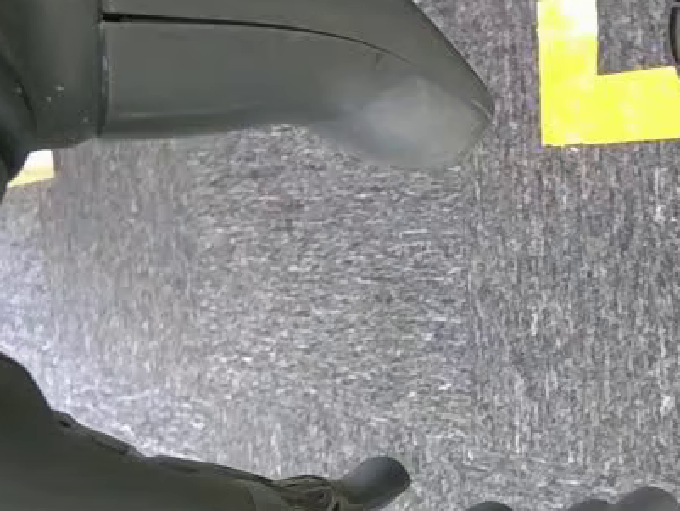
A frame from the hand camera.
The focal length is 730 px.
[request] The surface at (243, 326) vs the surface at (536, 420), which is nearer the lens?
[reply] surface at (536, 420)
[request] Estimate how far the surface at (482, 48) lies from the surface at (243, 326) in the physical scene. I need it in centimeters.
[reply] 58.5
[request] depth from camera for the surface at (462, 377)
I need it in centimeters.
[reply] 86.0
